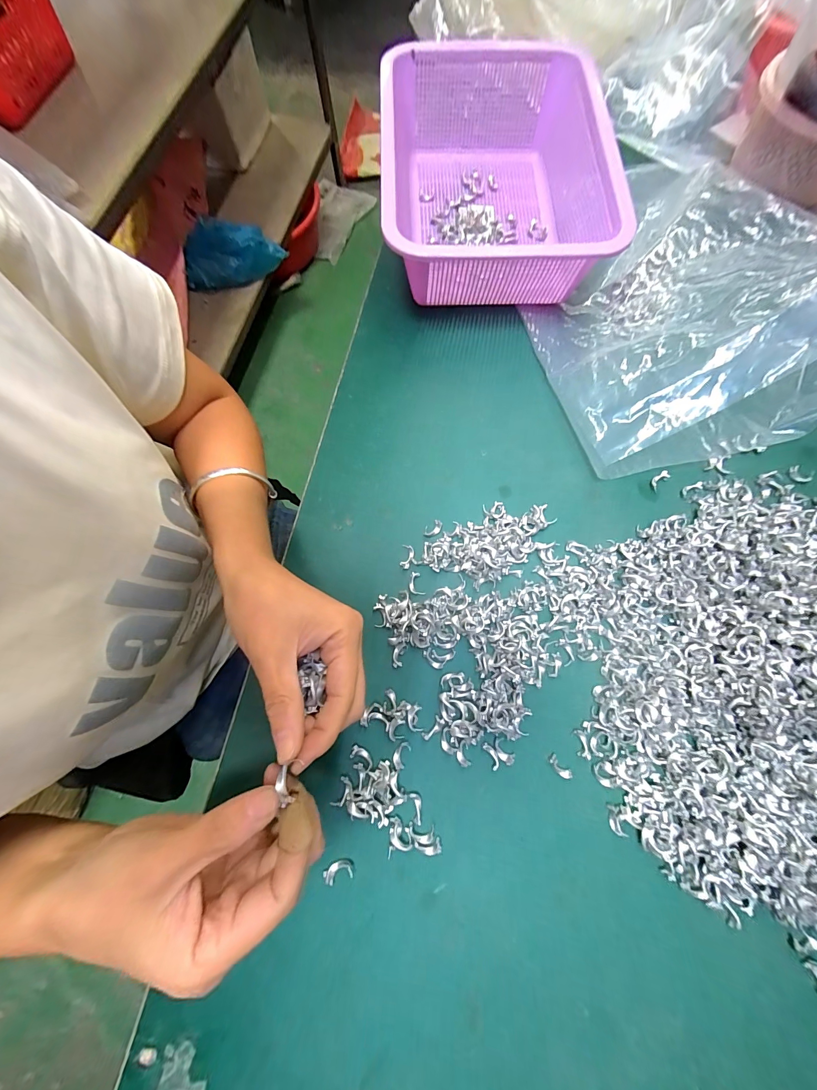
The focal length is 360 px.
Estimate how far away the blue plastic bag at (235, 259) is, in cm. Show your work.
Edge pixels: (183, 254), (286, 254)
Physical span ≈ 28.8 cm
Apparent span = 286 − 183 = 103 px
Depth = focal length × physical span / apparent span = 360 × 28.8 / 103 = 100.7 cm
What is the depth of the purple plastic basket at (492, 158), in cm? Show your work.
Edge pixels: (502, 41), (502, 306)
Physical span ≈ 28.4 cm
Apparent span = 306 − 41 = 265 px
Depth = focal length × physical span / apparent span = 360 × 28.4 / 265 = 38.6 cm
